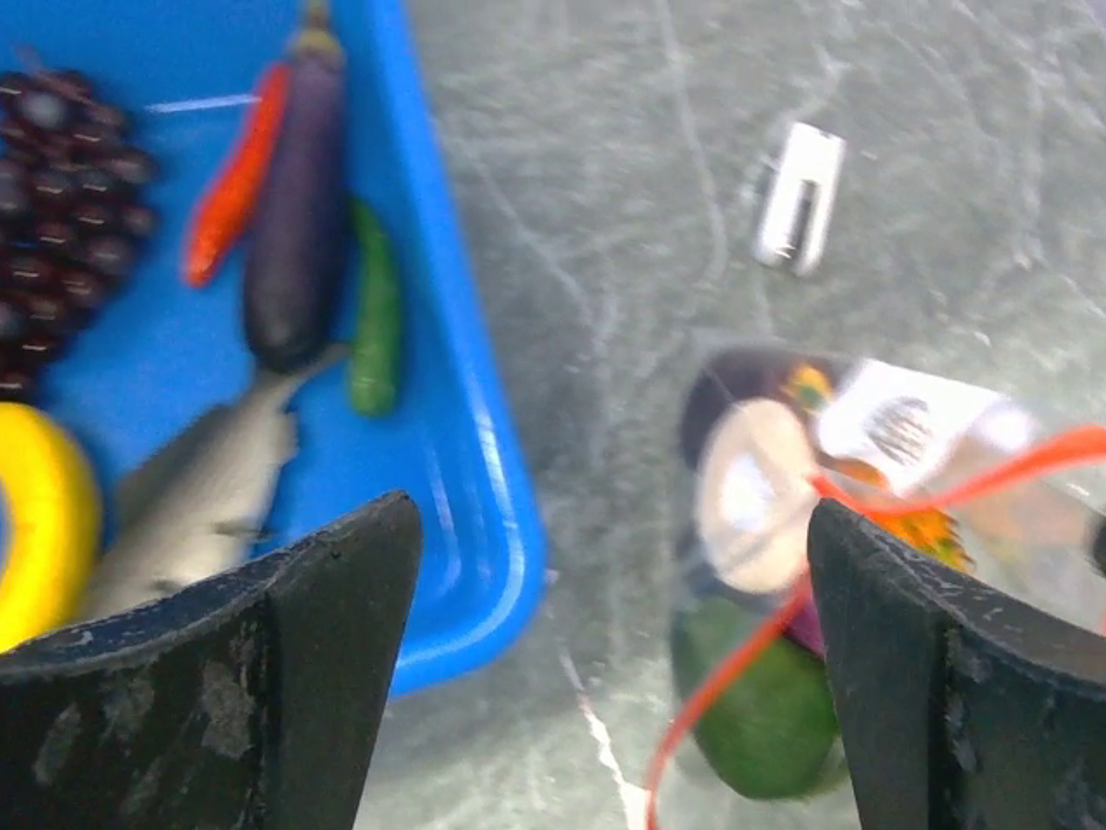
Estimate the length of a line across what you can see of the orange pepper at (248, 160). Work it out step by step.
Actual span ≈ 12.3 cm
Opposite edges: (186, 284), (288, 83)
Span in the image = √((288 − 186)² + (284 − 83)²) = 225 px
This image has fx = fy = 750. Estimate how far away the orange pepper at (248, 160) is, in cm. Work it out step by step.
Distance = focal length × actual span ÷ span in the image = 750 × 12.3 ÷ 225 = 41.0 cm
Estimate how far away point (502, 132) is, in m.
0.485
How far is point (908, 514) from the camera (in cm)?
20.0
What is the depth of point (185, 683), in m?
0.073
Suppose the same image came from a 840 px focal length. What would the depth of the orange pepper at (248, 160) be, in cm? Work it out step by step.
Distance = focal length × actual span ÷ span in the image = 840 × 12.3 ÷ 225 = 45.9 cm
